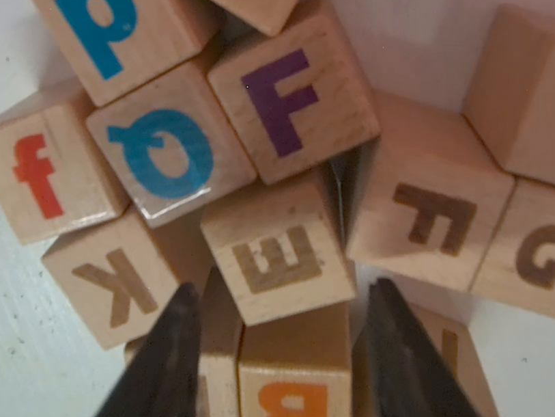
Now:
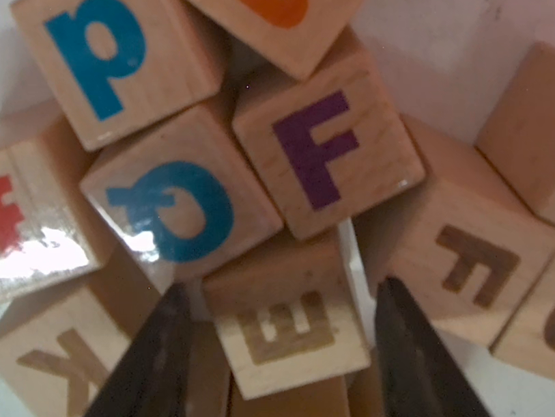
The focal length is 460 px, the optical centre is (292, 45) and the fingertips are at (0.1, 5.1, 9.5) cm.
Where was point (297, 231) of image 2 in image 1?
[265, 176]
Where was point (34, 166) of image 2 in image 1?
[63, 126]
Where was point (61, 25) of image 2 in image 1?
out of view
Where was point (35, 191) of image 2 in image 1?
[63, 148]
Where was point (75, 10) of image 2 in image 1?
out of view
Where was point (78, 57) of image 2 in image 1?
[83, 26]
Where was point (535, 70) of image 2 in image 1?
[507, 23]
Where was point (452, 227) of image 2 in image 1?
[405, 185]
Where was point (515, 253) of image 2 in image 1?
[471, 202]
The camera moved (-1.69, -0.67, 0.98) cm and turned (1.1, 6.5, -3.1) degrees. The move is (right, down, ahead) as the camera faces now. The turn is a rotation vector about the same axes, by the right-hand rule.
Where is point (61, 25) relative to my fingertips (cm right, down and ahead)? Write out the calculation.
Same point in image 1: out of view, so can't triangulate
Estimated depth ≈ 8.3 cm
Right of the camera = (x − centre x) × depth ÷ focal length = (61 − 292) × 8.3 ÷ 460 = -4.2 cm
Down from the camera = (y − centre y) × depth ÷ focal length = (25 − 45) × 8.3 ÷ 460 = -0.4 cm
Offset = (right, down, depth) − fingertips = (-4.2, -0.4, 8.3) − (0.1, 5.1, 9.5) = (-4.3, -5.5, -1.2) cm
Is that point where the fingertips would close? no
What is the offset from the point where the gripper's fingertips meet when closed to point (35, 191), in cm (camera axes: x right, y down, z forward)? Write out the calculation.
Same point in image 1: (63, 148)
Lens distortion: small
Without the rotation = (63, 148) rotated by (-1.1, -6.5, 3.1) degrees = (-14, 150)
Parallax in x = -14 − 35 = -49 px
Pixels from centre = -14 − 292 = -306 px
Depth = (focal length × move right − pixels from centre × move ahead) ÷ parallax = (460 × (-1.69) − (-306) × 0.98) ÷ (-49) = (-777.4 − (-299.88)) ÷ (-49) = -477.52 ÷ (-49) = 9.7 cm
Right of the camera ≈ -5.4 cm
Down from the camera ≈ 2.9 cm
Offset = (right, down, depth) − fingertips = (-5.4, 2.9, 9.7) − (0.1, 5.1, 9.5) = (-5.5, -2.2, 0.2) cm
Is that point where the fingertips would close? no
